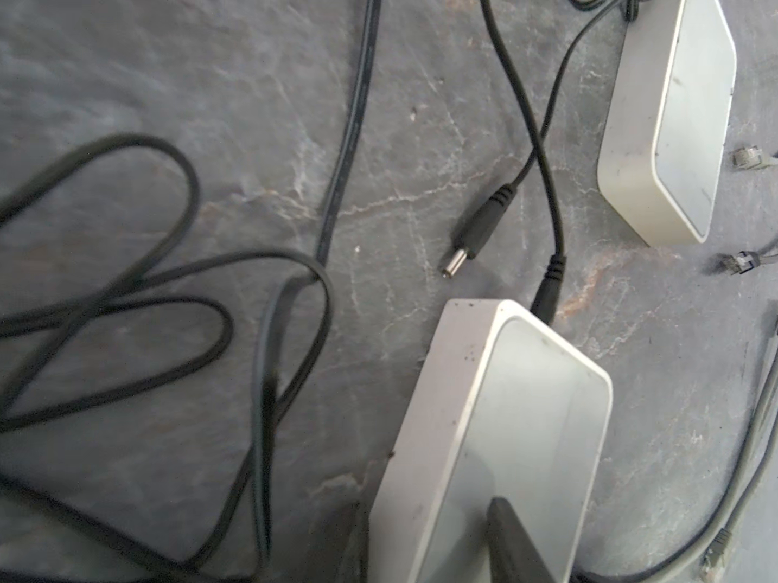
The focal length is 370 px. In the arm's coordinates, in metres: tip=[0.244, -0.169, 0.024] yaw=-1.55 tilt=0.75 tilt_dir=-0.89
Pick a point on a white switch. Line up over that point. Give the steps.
White switch: at (500, 401)
Going straight down, the gripper lands at: (415, 527)
Error right in the picture ≈ 0.021 m
Error up in the picture ≈ 0.030 m
Picture right, in the arm's axes = (cos(yaw), sin(yaw)) = (cos(-1.55), sin(-1.55)) = (0.021, -1.000)
Picture up, in the arm's axes = (-sin(yaw), cos(yaw)) = (1.000, 0.021)
Move = error right × picture right + error up × picture up = 0.021 × (0.021, -1.000) + 0.030 × (1.000, 0.021) = (0.030, -0.020) m
New position = tip + move = (0.244, -0.169) + (0.030, -0.020) = (0.274, -0.189) m
Distance to move = √(0.030² + (-0.020)²) = 0.036 m
Lined up before the move (within 0.02 m)? 0.036 ≥ 0.02, so no
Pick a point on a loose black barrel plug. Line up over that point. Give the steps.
Loose black barrel plug: at (477, 226)
Going straight down, the gripper lands at: (415, 527)
Error right in the picture ≈ 0.027 m
Error up in the picture ≈ 0.075 m
Picture right, in the arm's axes = (cos(yaw), sin(yaw)) = (cos(-1.55), sin(-1.55)) = (0.021, -1.000)
Picture up, in the arm's axes = (-sin(yaw), cos(yaw)) = (1.000, 0.021)
Move = error right × picture right + error up × picture up = 0.027 × (0.021, -1.000) + 0.075 × (1.000, 0.021) = (0.076, -0.025) m
New position = tip + move = (0.244, -0.169) + (0.076, -0.025) = (0.320, -0.194) m
Distance to move = √(0.076² + (-0.025)²) = 0.080 m
Lined up before the move (within 0.02 m)? 0.080 ≥ 0.02, so no
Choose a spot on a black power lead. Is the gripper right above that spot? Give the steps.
Black power lead: at (548, 289)
Going straight down, the gripper lands at: (415, 527)
Error right in the picture ≈ 0.056 m
Error up in the picture ≈ 0.058 m
Picture right, in the arm's axes = (cos(yaw), sin(yaw)) = (cos(-1.55), sin(-1.55)) = (0.021, -1.000)
Picture up, in the arm's axes = (-sin(yaw), cos(yaw)) = (1.000, 0.021)
Move = error right × picture right + error up × picture up = 0.056 × (0.021, -1.000) + 0.058 × (1.000, 0.021) = (0.059, -0.055) m
New position = tip + move = (0.244, -0.169) + (0.059, -0.055) = (0.303, -0.224) m
Distance to move = √(0.059² + (-0.055)²) = 0.081 m
Lined up (within 0.02 m)? 0.081 ≥ 0.02, so no
